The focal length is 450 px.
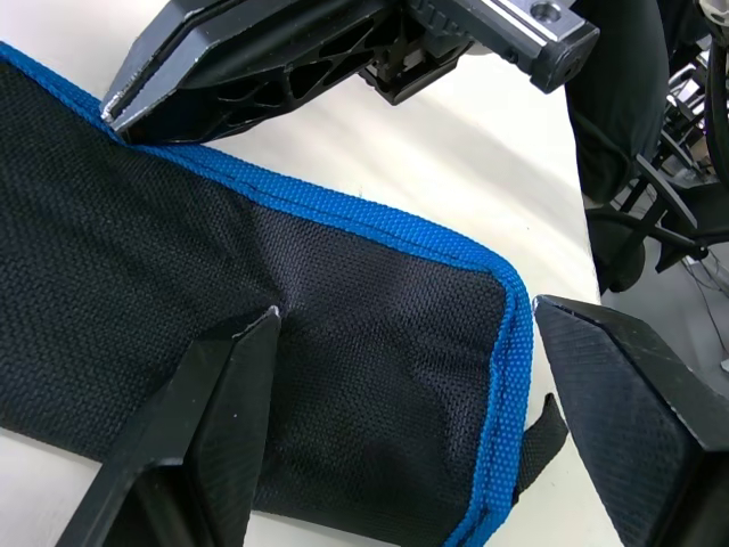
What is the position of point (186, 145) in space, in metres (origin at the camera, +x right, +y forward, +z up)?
(-0.045, 0.114, 0.032)

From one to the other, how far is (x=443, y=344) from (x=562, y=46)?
7.3 centimetres

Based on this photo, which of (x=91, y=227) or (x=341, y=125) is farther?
(x=341, y=125)

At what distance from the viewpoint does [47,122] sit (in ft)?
0.33

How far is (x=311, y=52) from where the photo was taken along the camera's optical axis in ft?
0.33

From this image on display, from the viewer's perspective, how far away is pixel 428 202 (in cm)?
19.6

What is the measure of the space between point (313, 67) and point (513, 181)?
17.4cm

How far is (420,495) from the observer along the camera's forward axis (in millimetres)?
99

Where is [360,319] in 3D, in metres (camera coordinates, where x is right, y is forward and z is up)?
(-0.001, 0.111, -0.012)

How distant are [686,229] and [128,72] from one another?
45.45 inches

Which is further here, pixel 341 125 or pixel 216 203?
pixel 341 125

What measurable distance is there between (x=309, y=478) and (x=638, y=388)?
65mm

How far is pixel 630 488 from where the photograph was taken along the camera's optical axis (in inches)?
2.61

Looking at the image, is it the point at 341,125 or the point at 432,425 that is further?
the point at 341,125

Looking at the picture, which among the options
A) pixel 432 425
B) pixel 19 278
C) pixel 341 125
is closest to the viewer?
pixel 19 278

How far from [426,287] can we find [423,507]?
0.167 feet

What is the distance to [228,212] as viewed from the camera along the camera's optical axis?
111 millimetres

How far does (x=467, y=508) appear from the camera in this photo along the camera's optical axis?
100mm

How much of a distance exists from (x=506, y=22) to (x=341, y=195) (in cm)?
5.6

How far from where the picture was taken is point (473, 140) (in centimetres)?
25.3

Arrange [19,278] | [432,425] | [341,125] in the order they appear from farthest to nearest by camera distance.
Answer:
[341,125]
[432,425]
[19,278]

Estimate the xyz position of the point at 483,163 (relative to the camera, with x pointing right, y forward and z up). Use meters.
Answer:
(0.066, 0.246, 0.058)

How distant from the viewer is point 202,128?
110mm
